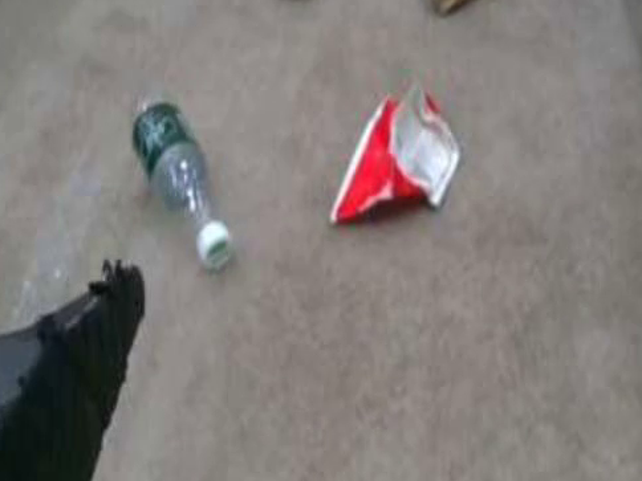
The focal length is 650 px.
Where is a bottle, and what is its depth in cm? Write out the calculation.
Location: (171, 157)
Endpoints: (161, 193), (206, 174)
Span in the image = sqrt((206 - 161)^2 + (193 - 174)^2) = 49 px
Real span ≈ 4.6 cm
Distance = focal length * real span / span in the image = 650 * 4.6 / 49 = 61.0 cm
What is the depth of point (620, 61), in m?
0.75
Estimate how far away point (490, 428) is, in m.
0.49
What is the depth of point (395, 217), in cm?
63.3
